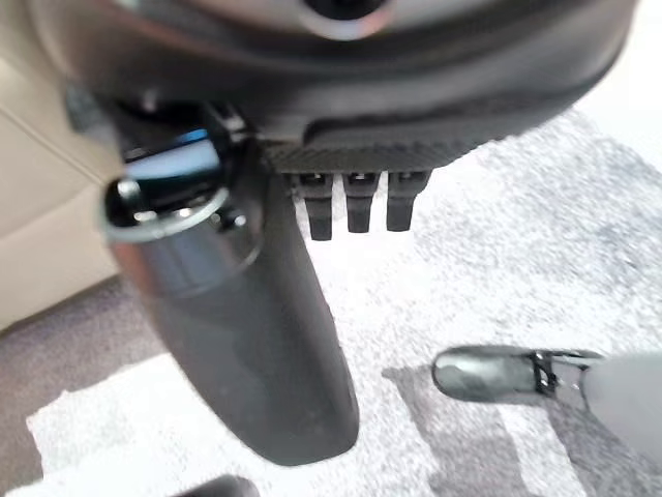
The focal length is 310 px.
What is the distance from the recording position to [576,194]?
1.515ft

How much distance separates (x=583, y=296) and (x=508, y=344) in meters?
0.120

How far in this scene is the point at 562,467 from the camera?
362mm

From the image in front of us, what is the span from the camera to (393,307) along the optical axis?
1.507 ft

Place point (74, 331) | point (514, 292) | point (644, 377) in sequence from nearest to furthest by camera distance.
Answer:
point (644, 377) < point (514, 292) < point (74, 331)

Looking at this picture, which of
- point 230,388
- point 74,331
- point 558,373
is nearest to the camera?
point 230,388

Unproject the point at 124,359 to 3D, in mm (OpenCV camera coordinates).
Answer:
(-338, 168, 517)

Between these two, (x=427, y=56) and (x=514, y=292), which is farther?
(x=514, y=292)

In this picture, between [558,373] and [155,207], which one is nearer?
[155,207]

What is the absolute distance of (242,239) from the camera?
54mm

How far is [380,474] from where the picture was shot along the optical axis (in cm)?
40.0

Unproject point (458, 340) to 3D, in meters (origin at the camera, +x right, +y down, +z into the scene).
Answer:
(0.177, 0.113, 0.430)

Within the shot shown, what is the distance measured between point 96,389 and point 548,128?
847 mm

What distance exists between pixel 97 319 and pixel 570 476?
72.7cm

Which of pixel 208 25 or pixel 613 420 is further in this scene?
pixel 613 420

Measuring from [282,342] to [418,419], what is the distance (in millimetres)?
415

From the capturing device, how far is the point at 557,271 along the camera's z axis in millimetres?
434

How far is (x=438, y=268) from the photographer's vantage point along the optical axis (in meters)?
0.465

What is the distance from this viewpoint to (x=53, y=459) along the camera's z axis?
0.485 m

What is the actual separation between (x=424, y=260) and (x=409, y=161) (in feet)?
1.383

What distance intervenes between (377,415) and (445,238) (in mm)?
273

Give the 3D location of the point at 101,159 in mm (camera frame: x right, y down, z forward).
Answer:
(-249, -107, 344)

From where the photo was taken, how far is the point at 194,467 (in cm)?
44.2
